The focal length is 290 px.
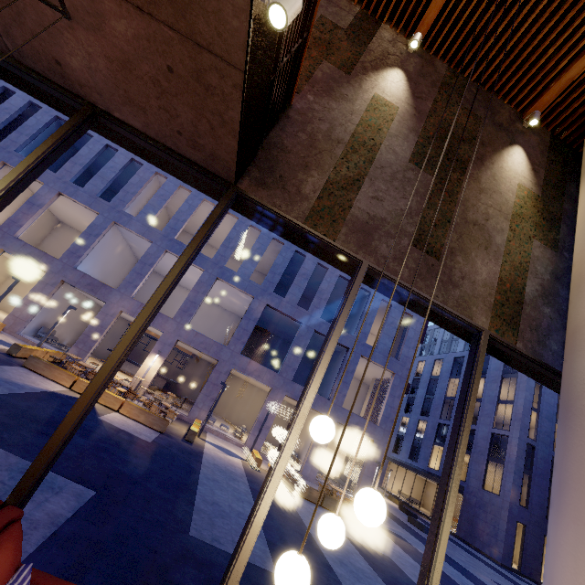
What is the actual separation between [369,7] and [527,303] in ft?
20.1

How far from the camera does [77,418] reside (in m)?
2.71

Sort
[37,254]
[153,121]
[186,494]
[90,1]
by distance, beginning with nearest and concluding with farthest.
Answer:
[90,1], [153,121], [186,494], [37,254]

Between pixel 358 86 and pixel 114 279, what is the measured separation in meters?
25.4

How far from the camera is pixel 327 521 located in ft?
6.53

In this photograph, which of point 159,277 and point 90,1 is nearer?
point 90,1

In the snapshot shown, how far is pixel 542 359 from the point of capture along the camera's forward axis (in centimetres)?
422

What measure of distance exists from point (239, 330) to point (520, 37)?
59.9 ft

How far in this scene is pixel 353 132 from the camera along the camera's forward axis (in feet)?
15.0

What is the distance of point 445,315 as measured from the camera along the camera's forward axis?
418 centimetres

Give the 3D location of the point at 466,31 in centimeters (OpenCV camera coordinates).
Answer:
(315, -472, 529)

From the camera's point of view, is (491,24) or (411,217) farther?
(491,24)

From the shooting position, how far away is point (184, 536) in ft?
18.8

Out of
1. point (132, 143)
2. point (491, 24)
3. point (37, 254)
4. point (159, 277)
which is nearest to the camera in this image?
point (132, 143)

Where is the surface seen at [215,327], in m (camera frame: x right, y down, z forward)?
(-7.29, 3.32, 27.59)

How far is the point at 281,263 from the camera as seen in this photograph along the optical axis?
879 inches

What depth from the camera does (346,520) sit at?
13.5 m

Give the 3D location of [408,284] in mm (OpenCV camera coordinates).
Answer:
(1589, -107, 4020)

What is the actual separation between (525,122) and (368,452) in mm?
20312

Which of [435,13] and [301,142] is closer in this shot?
[301,142]

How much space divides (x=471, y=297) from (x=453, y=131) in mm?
3098

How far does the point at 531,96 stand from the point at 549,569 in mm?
7304

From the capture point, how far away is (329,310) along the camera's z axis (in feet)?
101
